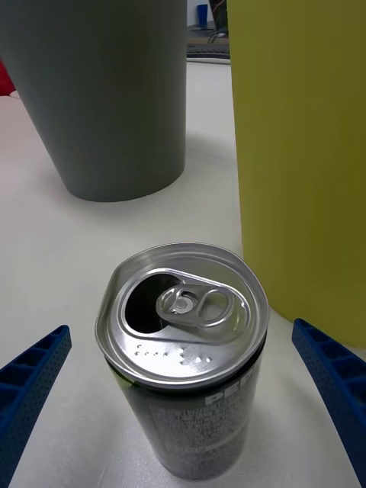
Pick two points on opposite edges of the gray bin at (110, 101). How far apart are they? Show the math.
Physical size ≈ 15.9 cm
Edges: (23, 100), (184, 100)
Size in pixels = 184 − 23 = 161 px
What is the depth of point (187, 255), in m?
0.106
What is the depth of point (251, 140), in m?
0.151
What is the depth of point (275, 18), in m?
0.103
